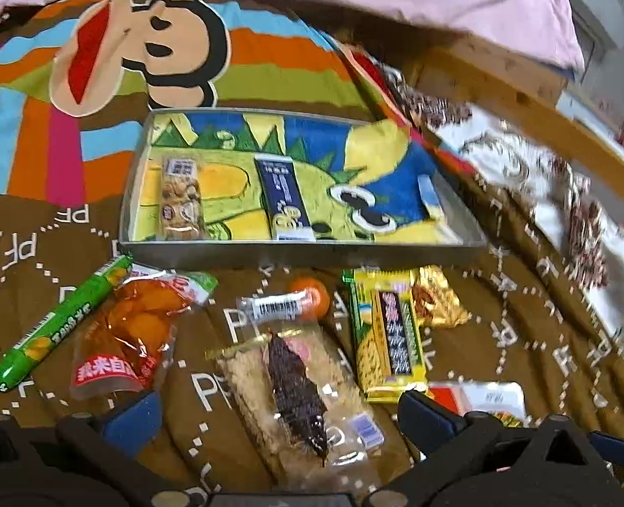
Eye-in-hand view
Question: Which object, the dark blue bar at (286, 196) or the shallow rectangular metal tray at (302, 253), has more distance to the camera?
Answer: the dark blue bar

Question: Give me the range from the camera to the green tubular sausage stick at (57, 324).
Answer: 18.8 centimeters

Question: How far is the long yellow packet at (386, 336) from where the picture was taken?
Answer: 26.4 centimeters

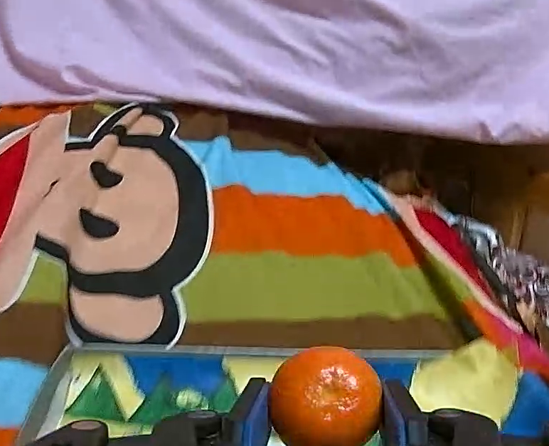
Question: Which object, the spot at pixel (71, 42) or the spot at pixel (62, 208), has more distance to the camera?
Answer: the spot at pixel (71, 42)

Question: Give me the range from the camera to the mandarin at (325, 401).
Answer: 13.4 centimeters

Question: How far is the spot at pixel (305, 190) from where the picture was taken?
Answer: 60.2 centimeters

